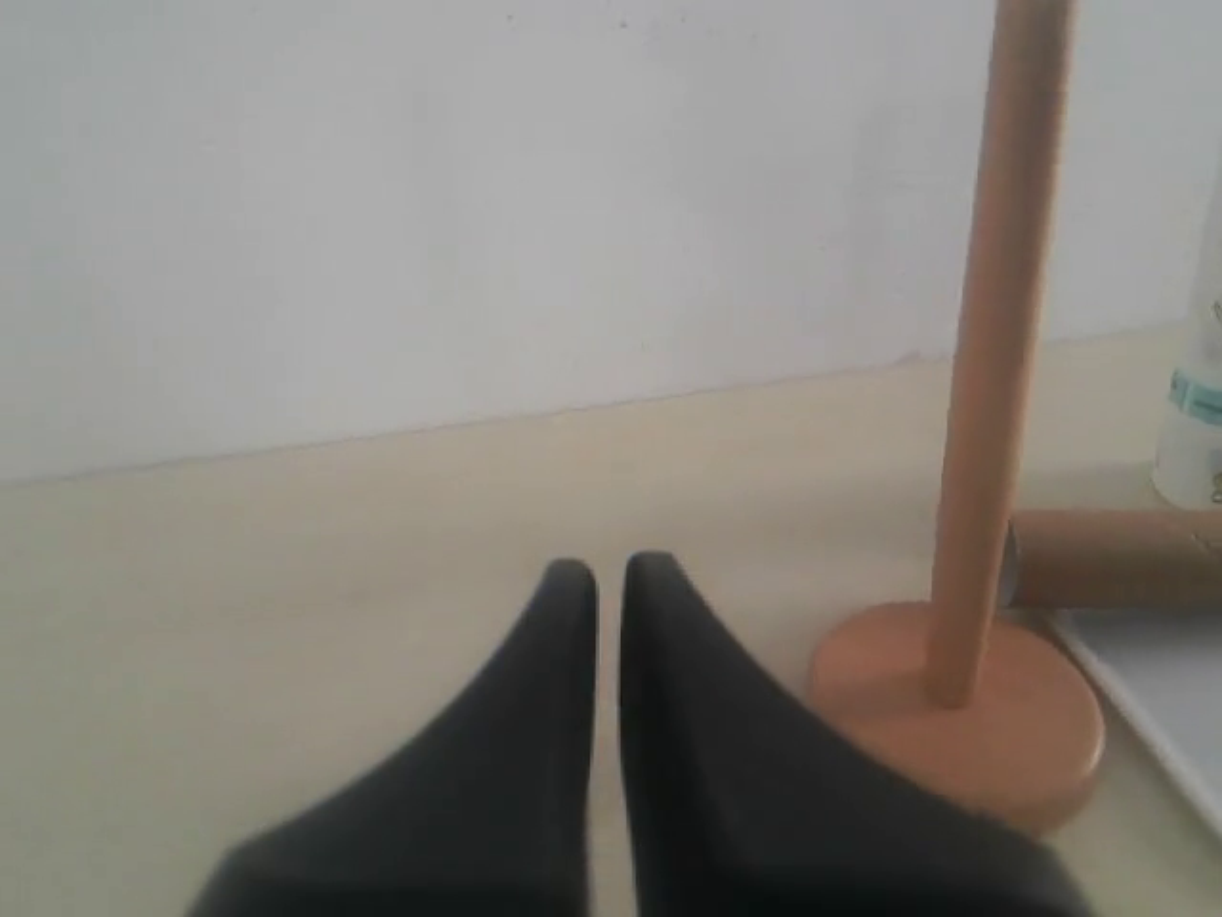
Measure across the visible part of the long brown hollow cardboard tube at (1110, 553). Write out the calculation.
Real size ≈ 4.7 cm
Edges: (1110, 511), (1110, 606)
Size in the image = 606 − 511 = 95 px
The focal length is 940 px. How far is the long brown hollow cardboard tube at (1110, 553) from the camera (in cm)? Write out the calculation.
Distance = focal length × real size ÷ size in the image = 940 × 4.7 ÷ 95 = 46.5 cm
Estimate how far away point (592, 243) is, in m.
0.673
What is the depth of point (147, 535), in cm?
60.9
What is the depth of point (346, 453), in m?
0.689
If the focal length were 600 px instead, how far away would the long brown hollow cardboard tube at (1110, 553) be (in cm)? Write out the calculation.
Distance = focal length × real size ÷ size in the image = 600 × 4.7 ÷ 95 = 29.7 cm
